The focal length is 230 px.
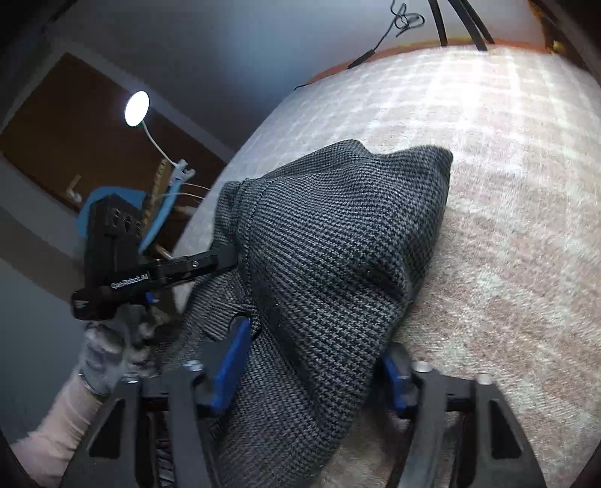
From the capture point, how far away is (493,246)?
85 mm

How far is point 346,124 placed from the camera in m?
0.215

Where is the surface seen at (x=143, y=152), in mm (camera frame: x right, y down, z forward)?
(-995, -675, 1081)

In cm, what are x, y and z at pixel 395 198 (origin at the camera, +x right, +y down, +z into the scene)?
(4.2, -2.7, 9.4)

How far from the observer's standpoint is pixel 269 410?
0.311ft

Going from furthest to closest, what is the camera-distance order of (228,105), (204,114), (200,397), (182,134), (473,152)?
(182,134)
(204,114)
(228,105)
(473,152)
(200,397)

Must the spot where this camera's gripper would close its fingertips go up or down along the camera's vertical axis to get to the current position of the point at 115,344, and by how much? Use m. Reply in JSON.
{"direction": "down", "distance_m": 0.040}

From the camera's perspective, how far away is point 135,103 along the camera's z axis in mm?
402

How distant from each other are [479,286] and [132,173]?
1557 mm

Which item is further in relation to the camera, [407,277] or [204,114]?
[204,114]

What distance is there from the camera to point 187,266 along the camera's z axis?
0.160 meters

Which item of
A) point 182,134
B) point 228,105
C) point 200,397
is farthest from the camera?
point 182,134

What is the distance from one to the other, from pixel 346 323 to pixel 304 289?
0.081 ft

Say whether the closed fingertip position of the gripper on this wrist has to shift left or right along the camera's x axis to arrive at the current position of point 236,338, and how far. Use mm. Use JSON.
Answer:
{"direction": "left", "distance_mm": 31}

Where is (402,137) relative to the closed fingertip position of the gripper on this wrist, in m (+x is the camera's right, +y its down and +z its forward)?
(0.080, -0.134, 0.024)

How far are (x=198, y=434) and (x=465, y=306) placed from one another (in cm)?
11.5

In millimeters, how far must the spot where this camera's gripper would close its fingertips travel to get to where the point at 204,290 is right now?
104

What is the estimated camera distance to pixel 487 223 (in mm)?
90

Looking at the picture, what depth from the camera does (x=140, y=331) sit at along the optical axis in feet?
0.563

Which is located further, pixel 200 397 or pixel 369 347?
pixel 369 347

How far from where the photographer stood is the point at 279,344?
0.365 feet

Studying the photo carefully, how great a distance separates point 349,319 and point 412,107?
0.199 metres

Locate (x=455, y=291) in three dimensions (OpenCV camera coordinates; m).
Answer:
(0.074, 0.015, 0.093)

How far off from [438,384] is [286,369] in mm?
71

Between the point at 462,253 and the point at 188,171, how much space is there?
0.882 metres

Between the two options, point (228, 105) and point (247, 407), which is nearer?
point (247, 407)

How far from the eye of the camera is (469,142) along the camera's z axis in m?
0.110
